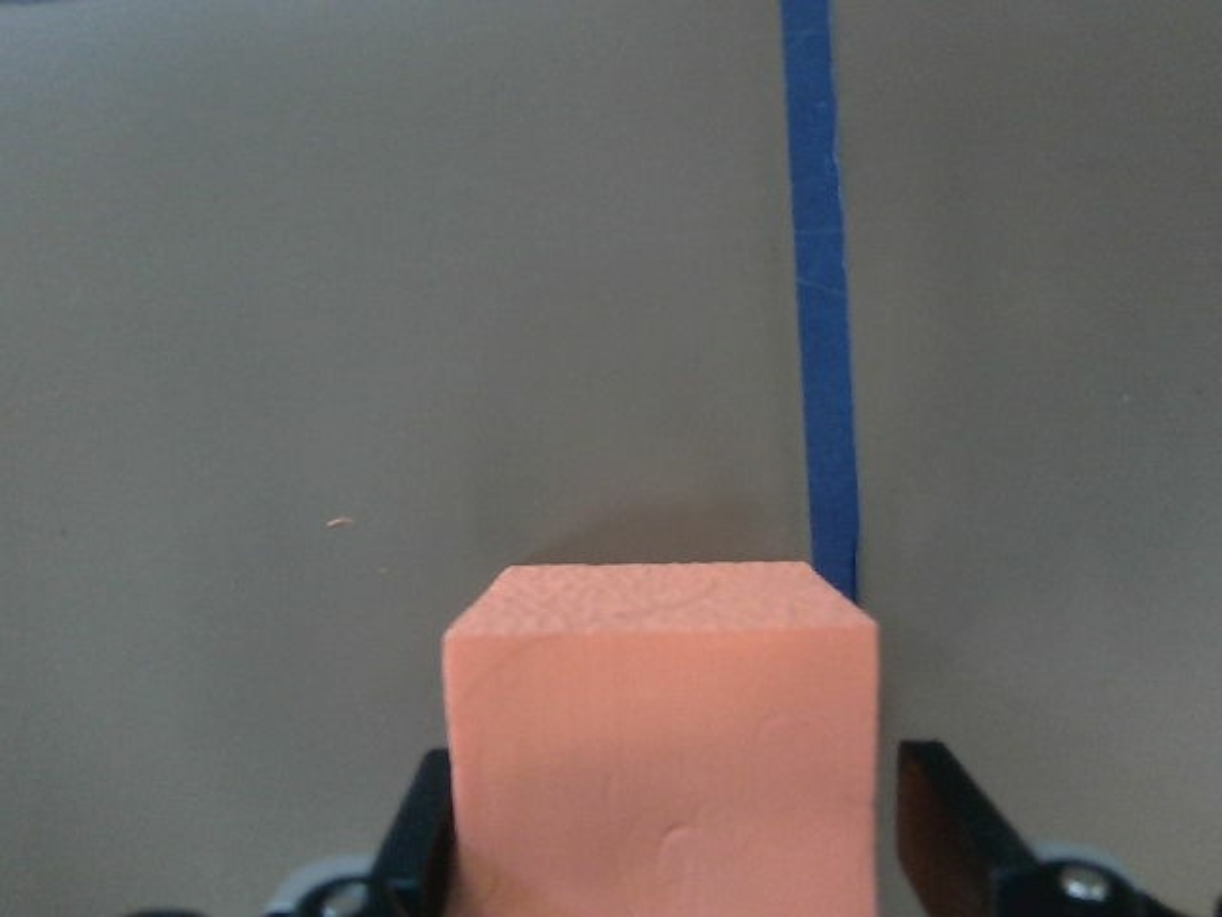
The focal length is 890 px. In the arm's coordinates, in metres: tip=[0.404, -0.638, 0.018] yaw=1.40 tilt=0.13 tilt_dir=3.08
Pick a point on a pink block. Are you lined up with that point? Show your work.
Pink block: pixel (663, 725)
Where the gripper would land: (680, 781)
Error right in the image ≈ -0.004 m
Error up in the image ≈ 0.023 m
Image right, in the arm's axes = (cos(yaw), sin(yaw)) = (cos(1.40), sin(1.40)) = (0.170, 0.985)
Image up, in the arm's axes = (-sin(yaw), cos(yaw)) = (-0.985, 0.170)
Move = error right * image right + error up * image up = -0.004 * (0.170, 0.985) + 0.023 * (-0.985, 0.170) = (-0.023, 0.000) m
New position = tip + move = (0.404, -0.638) + (-0.023, 0.000) = (0.381, -0.638) m
Length of the move = sqrt((-0.023)^2 + 0.000^2) = 0.023 m
Lined up (within 0.02 m)? 0.023 >= 0.02, so no
